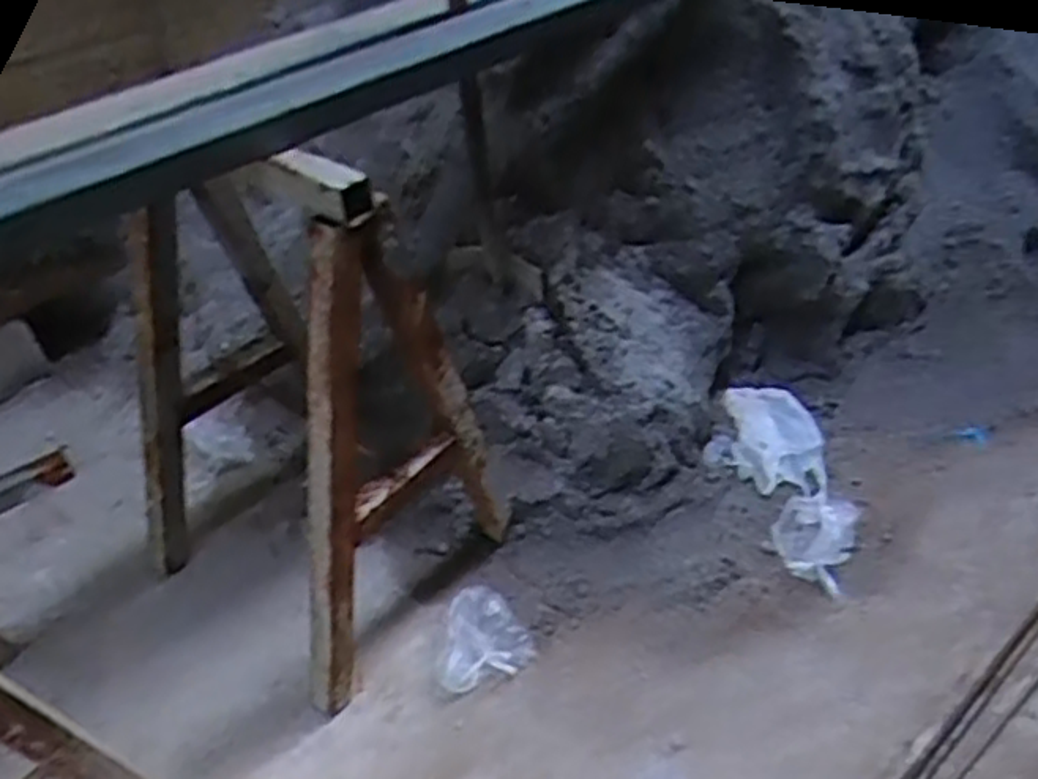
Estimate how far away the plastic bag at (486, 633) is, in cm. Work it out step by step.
Endpoints: (468, 586), (468, 692)
Physical span: about 18.2 cm
Span in pixels = 692 - 586 = 106 px
Focal length: about 950 px
Depth = focal length * physical span / span in pixels = 950 * 18.2 / 106 = 163.1 cm
